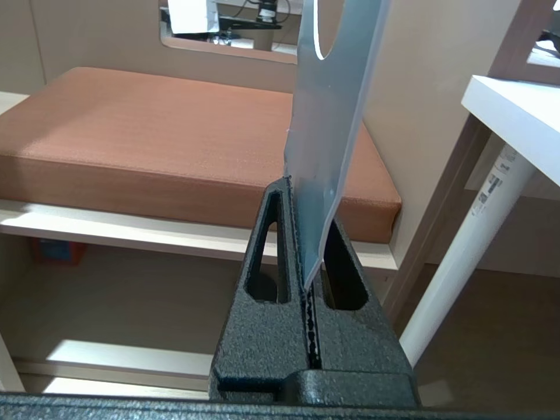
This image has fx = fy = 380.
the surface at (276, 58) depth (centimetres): 89.8
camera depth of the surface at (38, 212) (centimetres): 56.4
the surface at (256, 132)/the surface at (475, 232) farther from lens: surface at (256, 132)
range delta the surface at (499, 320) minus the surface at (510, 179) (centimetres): 69.9
